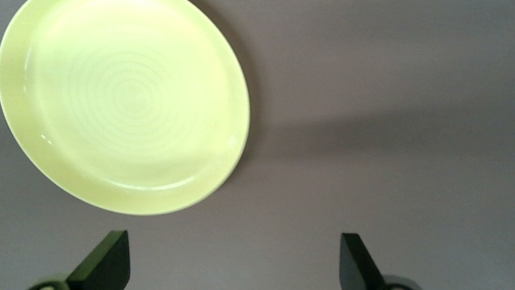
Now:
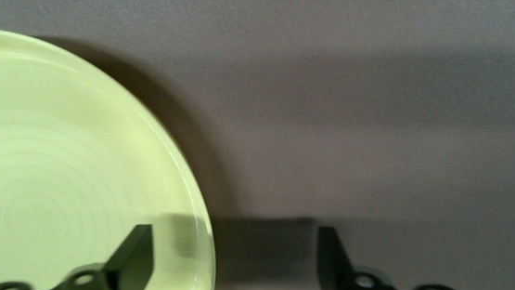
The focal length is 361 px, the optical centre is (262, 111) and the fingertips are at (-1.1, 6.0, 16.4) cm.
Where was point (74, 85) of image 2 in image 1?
[157, 5]
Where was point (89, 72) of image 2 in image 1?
out of view
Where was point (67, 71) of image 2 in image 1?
out of view
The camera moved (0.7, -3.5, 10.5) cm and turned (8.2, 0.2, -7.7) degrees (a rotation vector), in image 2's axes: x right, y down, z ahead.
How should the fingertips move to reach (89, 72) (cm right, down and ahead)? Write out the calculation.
Match in image 1: out of view, so can't triangulate
Depth ~ 14.4 cm
Right of the camera = (x - centre x) * depth / focal length = (89 - 262) * 14.4 / 361 = -6.9 cm
Down from the camera = (y - centre y) * depth / focal length = (72 - 111) * 14.4 / 361 = -1.6 cm
From the fingertips = (right, down, depth) - fingertips = (-6.9, -1.6, 14.4) - (-1.1, 6.0, 16.4) = (-5.8, -7.6, -2.0) cm
Is that point where the fingertips would close? no
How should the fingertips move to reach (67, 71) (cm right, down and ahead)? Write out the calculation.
Match in image 1: out of view, so can't triangulate
Depth ~ 14.8 cm
Right of the camera = (x - centre x) * depth / focal length = (67 - 262) * 14.8 / 361 = -8.0 cm
Down from the camera = (y - centre y) * depth / focal length = (71 - 111) * 14.8 / 361 = -1.6 cm
From the fingertips = (right, down, depth) - fingertips = (-8.0, -1.6, 14.8) - (-1.1, 6.0, 16.4) = (-6.9, -7.6, -1.6) cm
Is that point where the fingertips would close? no
